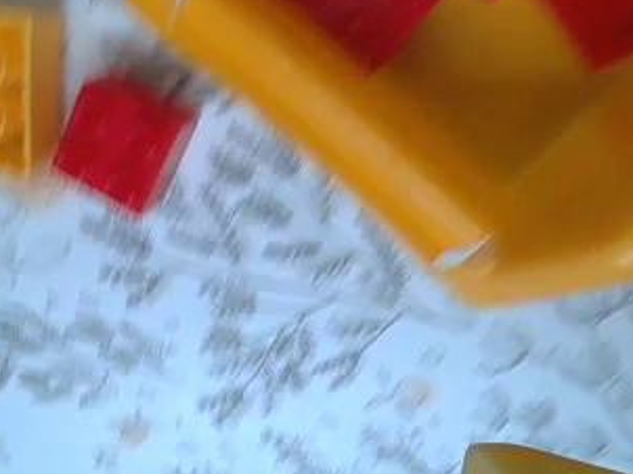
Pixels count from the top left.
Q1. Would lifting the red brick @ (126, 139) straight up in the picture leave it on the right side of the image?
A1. no

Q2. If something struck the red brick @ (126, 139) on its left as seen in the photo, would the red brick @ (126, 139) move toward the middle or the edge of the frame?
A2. the middle

